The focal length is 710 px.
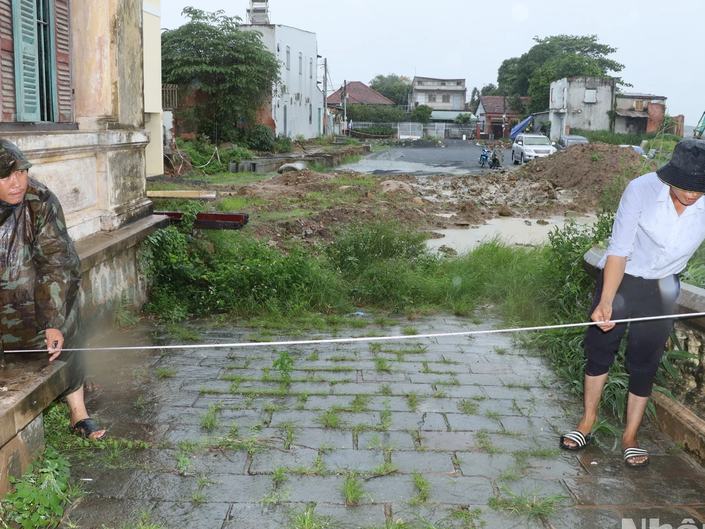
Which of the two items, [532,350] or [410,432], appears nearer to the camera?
[410,432]

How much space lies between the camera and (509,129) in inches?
2637

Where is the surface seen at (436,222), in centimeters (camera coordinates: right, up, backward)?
(191, 95, -1601)

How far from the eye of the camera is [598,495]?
11.7 ft

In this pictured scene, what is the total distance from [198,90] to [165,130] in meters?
7.11

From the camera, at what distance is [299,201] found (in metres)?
17.2

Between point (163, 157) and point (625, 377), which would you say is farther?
point (163, 157)

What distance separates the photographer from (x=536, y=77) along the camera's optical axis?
198ft

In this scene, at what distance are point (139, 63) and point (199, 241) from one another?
212 cm

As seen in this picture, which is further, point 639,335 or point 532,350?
point 532,350

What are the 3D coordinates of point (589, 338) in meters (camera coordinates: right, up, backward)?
(1.38, -0.43, -4.14)

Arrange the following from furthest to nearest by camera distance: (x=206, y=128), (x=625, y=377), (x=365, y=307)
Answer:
(x=206, y=128) → (x=365, y=307) → (x=625, y=377)

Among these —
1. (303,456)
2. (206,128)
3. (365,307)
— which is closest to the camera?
(303,456)

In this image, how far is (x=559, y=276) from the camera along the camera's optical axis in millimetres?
6654

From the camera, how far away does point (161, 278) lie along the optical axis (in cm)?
742

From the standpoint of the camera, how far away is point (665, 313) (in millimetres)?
3910

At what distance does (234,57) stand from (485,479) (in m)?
29.7

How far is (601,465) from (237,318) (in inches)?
154

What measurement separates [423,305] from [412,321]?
560mm

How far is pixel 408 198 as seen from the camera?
19.6m

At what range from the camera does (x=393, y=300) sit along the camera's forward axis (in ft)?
25.2

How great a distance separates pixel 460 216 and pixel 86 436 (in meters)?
13.8

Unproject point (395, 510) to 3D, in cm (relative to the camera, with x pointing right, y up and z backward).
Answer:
(20, -116, -335)
